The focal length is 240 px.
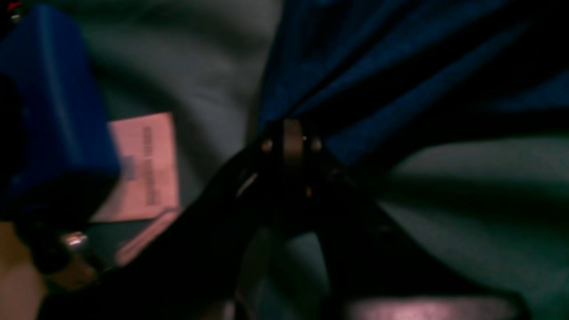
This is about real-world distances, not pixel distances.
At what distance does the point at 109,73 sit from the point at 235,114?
103 millimetres

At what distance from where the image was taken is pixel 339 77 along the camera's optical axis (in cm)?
13.0

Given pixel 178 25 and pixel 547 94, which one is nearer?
pixel 547 94

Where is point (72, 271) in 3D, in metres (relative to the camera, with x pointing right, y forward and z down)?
(-0.134, 0.146, 0.067)

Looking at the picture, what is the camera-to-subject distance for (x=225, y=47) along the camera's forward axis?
0.168 m

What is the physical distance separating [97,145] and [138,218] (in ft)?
0.178

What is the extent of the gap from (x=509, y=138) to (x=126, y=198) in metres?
0.232

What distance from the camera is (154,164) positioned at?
0.162 meters

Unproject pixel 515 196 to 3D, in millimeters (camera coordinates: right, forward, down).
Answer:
(117, 124, 17)

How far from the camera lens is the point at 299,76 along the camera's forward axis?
137 millimetres

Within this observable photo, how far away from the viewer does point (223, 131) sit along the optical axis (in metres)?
0.161

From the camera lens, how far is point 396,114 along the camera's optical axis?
0.433 ft

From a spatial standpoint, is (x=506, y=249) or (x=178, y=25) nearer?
(x=506, y=249)

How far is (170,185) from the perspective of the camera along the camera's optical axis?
0.159 meters

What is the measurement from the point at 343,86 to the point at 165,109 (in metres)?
0.122

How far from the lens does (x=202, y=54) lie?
0.556ft

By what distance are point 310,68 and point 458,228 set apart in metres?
0.118

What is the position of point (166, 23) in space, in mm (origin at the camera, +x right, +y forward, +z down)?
(-90, 176, -102)

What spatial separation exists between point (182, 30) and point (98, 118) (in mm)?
84

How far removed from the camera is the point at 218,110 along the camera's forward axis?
0.163 m
